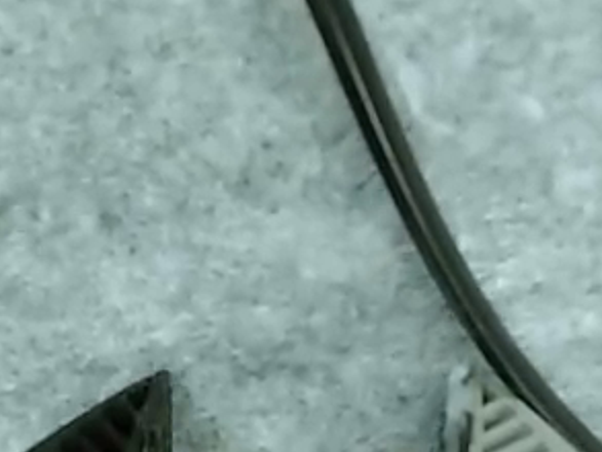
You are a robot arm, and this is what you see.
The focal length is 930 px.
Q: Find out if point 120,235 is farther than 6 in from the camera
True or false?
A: False
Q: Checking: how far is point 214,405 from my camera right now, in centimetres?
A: Approximately 12.2 cm
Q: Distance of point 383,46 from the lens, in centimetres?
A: Approximately 10.5 cm
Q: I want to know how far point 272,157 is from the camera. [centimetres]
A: Approximately 10.9 cm
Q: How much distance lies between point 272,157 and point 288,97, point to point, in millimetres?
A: Approximately 7 mm
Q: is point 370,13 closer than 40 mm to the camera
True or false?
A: False
